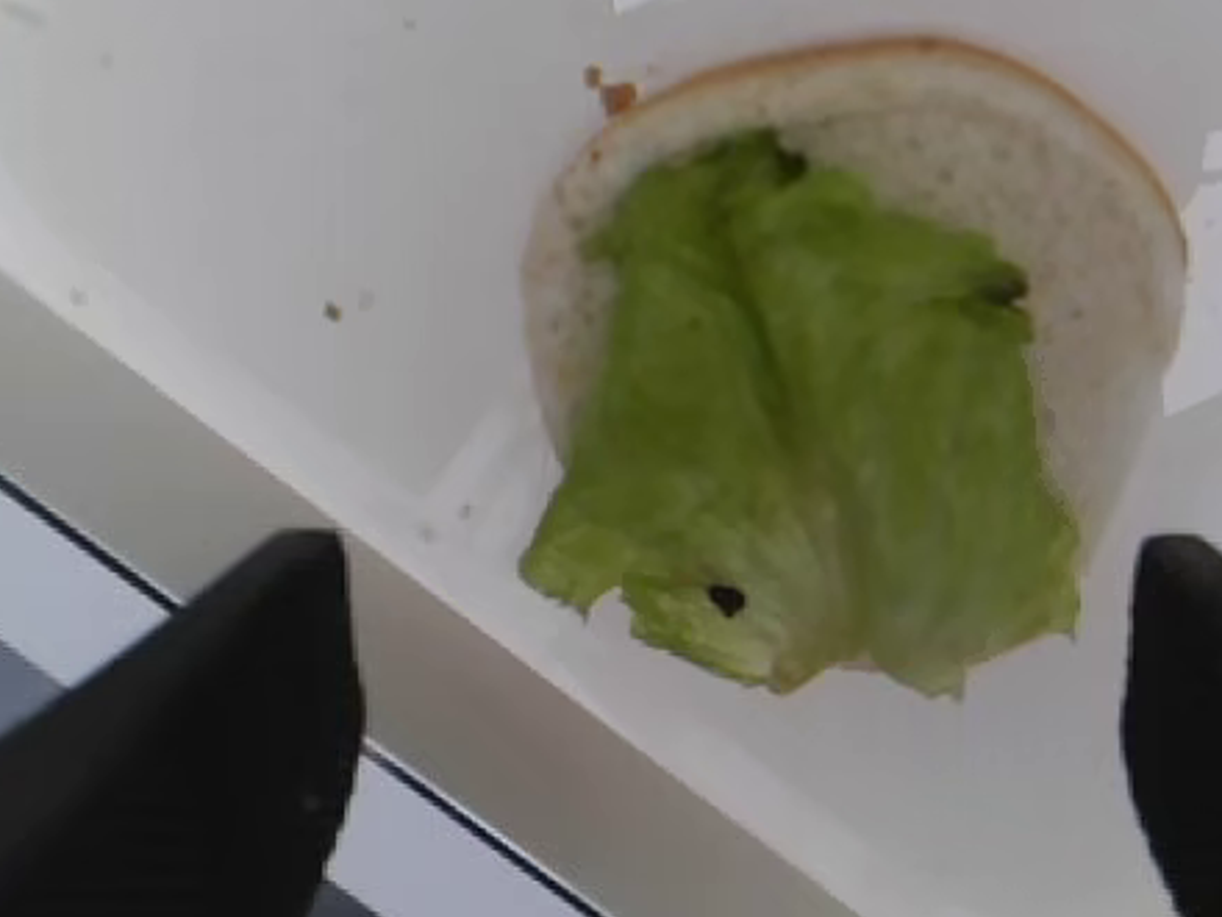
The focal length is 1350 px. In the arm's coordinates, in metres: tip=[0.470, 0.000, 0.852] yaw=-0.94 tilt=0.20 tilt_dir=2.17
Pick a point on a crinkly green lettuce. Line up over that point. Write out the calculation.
Crinkly green lettuce: pixel (809, 415)
Where the gripper would land: (819, 399)
Gap right in the image ~ -0.002 m
Gap up in the image ~ -0.004 m
Image right, in the arm's axes = (cos(yaw), sin(yaw)) = (cos(-0.94), sin(-0.94)) = (0.590, -0.808)
Image up, in the arm's axes = (-sin(yaw), cos(yaw)) = (0.808, 0.590)
Move = gap right * image right + gap up * image up = -0.002 * (0.590, -0.808) + (-0.004) * (0.808, 0.590) = (-0.004, -0.001) m
New position = tip + move = (0.470, 0.000) + (-0.004, -0.001) = (0.466, -0.001) m
Distance to move = sqrt((-0.004)**2 + (-0.001)**2) = 0.004 m
Lined up before the move (within 0.02 m)? 0.004 < 0.02, so yes
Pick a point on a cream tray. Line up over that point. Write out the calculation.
Cream tray: pixel (268, 54)
Where the gripper would land: (819, 399)
Gap right in the image ~ -0.082 m
Gap up in the image ~ 0.032 m
Image right, in the arm's axes = (cos(yaw), sin(yaw)) = (cos(-0.94), sin(-0.94)) = (0.590, -0.808)
Image up, in the arm's axes = (-sin(yaw), cos(yaw)) = (0.808, 0.590)
Move = gap right * image right + gap up * image up = -0.082 * (0.590, -0.808) + 0.032 * (0.808, 0.590) = (-0.023, 0.085) m
New position = tip + move = (0.470, 0.000) + (-0.023, 0.085) = (0.447, 0.085) m
Distance to move = sqrt((-0.023)**2 + 0.085**2) = 0.088 m
Lined up before the move (within 0.02 m)? 0.088 >= 0.02, so no
